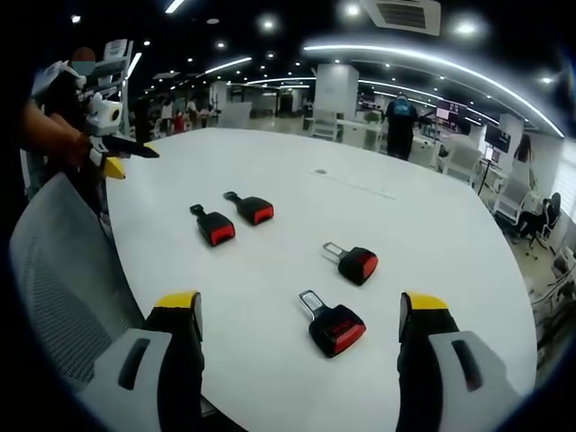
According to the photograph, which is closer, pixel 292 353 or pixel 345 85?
pixel 292 353

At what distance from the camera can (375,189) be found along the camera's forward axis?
1.813ft

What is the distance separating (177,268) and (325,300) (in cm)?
22.8

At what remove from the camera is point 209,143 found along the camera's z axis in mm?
1050

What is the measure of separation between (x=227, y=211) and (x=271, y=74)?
6.76m

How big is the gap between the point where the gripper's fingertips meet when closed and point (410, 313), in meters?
0.08

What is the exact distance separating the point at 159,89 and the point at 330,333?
7.35 meters

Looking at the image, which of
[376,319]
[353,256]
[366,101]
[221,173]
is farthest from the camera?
[366,101]

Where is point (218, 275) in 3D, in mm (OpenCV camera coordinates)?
(-109, 92, 253)

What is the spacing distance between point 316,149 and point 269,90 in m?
6.17

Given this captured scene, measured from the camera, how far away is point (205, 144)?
1.03 m

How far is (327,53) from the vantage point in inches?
152.20

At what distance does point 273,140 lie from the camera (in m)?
1.09

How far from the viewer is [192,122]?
442.8 centimetres

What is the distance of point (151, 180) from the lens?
55.2 centimetres

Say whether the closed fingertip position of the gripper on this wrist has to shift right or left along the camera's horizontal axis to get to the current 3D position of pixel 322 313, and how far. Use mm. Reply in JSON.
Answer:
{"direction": "right", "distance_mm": 29}

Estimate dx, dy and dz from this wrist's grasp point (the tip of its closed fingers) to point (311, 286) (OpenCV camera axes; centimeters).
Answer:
(2.2, 4.1, 12.4)

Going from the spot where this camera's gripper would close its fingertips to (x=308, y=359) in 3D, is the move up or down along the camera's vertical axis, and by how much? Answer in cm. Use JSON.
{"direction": "down", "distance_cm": 9.6}

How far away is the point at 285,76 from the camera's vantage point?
5196 millimetres

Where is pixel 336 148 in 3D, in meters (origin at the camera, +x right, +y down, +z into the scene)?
(0.239, -0.354, 0.995)

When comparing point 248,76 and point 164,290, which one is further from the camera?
point 248,76

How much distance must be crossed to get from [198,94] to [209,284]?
7018 millimetres

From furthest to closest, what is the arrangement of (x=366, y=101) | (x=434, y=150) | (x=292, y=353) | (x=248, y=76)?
(x=248, y=76), (x=366, y=101), (x=434, y=150), (x=292, y=353)

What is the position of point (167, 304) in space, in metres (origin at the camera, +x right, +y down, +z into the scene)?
(-0.053, 0.039, 0.061)

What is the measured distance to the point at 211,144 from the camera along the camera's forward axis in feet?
3.34

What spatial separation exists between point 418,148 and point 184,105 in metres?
6.69

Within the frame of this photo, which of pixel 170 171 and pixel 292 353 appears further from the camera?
pixel 170 171
